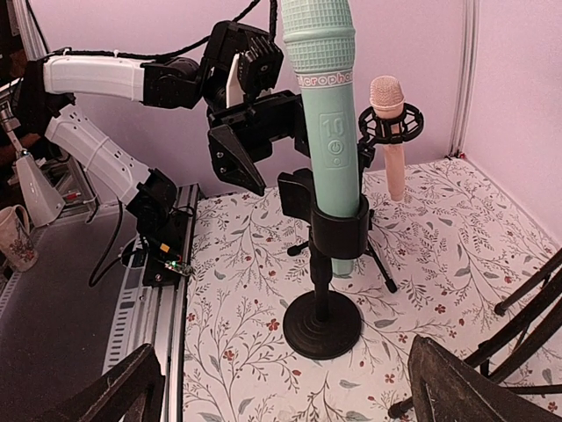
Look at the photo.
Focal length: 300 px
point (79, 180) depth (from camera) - 64.5 centimeters
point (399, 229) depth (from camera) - 53.2 centimeters
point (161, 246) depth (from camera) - 47.3 centimeters
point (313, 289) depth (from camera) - 45.1 centimeters
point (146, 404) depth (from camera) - 7.9 centimeters
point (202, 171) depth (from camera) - 72.0 centimeters
